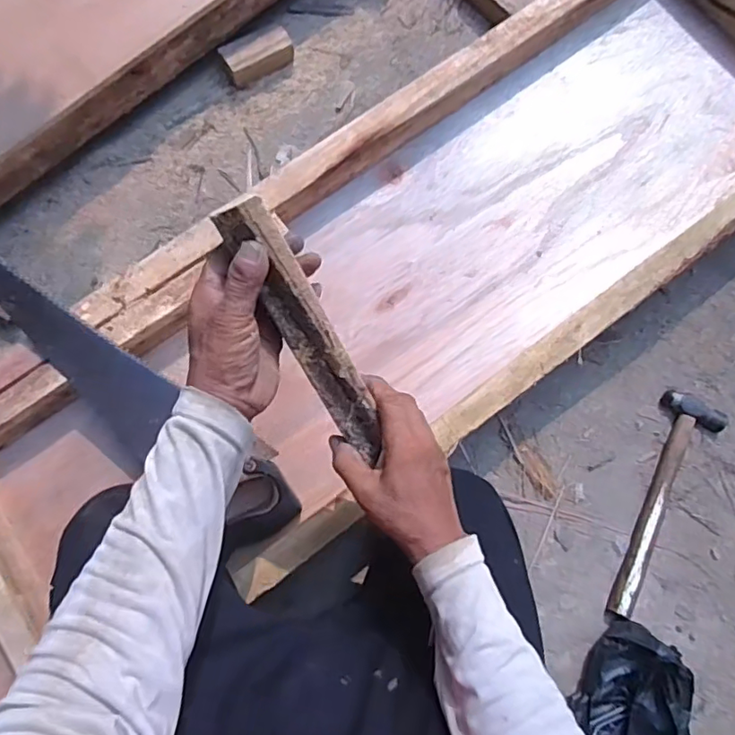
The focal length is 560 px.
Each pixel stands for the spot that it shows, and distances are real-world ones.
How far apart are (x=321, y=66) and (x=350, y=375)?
0.611 m

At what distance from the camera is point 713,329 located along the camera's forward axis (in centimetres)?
76.0

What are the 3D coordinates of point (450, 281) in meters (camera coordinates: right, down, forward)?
(0.108, -0.111, 0.734)

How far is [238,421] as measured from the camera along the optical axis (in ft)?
1.391

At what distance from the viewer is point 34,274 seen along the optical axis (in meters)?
0.794

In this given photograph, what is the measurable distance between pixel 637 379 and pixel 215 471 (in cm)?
58.0

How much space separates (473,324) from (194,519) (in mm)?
443

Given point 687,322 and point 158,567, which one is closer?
point 158,567

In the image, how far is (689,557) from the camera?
70.6cm

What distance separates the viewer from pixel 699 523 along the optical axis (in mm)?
710

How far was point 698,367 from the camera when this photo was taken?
75.0 centimetres

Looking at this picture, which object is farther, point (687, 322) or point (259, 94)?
point (259, 94)

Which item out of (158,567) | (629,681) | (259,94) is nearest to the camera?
(158,567)

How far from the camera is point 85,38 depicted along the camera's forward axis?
755 mm

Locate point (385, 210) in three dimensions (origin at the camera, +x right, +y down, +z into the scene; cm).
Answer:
(2.5, -21.1, 75.5)

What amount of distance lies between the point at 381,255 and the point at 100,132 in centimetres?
44.1

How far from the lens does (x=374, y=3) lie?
0.881 metres

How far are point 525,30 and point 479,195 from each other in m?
0.219

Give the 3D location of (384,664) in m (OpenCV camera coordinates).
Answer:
(0.015, 0.262, 0.497)

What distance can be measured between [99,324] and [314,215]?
0.990 feet

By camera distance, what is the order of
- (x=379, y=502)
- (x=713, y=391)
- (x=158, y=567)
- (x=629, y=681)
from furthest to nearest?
1. (x=713, y=391)
2. (x=629, y=681)
3. (x=379, y=502)
4. (x=158, y=567)

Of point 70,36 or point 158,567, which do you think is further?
point 70,36

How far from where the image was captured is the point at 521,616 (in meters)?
0.549
